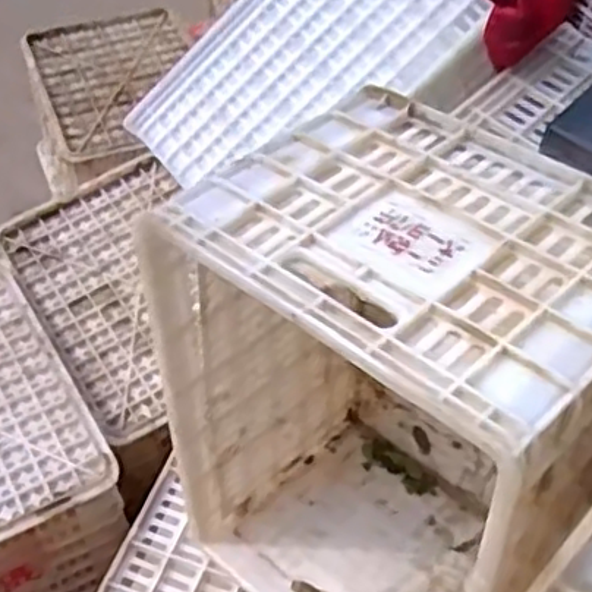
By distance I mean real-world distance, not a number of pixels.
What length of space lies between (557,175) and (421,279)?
7.02 inches

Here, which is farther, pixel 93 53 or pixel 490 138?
pixel 93 53

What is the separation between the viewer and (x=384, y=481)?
3.552 ft

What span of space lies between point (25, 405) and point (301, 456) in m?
0.379

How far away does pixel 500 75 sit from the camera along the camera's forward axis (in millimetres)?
1183

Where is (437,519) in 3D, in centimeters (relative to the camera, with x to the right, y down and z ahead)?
(17.0, 27.0, 102.9)

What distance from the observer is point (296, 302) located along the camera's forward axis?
61.4 cm

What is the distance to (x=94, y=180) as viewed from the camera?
1.443 metres

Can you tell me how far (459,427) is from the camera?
532 mm

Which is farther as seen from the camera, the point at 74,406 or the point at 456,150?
the point at 74,406

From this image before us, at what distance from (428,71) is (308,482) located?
56.1 centimetres

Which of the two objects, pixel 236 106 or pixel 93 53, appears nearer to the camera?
pixel 236 106

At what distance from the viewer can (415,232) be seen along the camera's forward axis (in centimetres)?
68.3

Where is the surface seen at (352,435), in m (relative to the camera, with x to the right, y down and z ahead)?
(0.075, 0.187, 1.138)

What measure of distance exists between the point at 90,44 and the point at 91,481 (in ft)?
3.352

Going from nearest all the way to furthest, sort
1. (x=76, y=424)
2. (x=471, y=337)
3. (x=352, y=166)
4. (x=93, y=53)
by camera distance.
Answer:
(x=471, y=337), (x=352, y=166), (x=76, y=424), (x=93, y=53)

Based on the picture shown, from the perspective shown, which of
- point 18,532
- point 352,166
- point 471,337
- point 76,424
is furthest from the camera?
point 76,424

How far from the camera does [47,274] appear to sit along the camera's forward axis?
1.327 metres

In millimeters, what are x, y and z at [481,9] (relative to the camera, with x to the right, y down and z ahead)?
(236, -365, 1147)

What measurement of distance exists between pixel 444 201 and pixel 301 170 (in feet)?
0.406

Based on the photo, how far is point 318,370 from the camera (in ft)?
3.371

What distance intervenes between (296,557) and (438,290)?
1.655ft

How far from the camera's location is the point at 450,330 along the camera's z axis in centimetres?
60.6
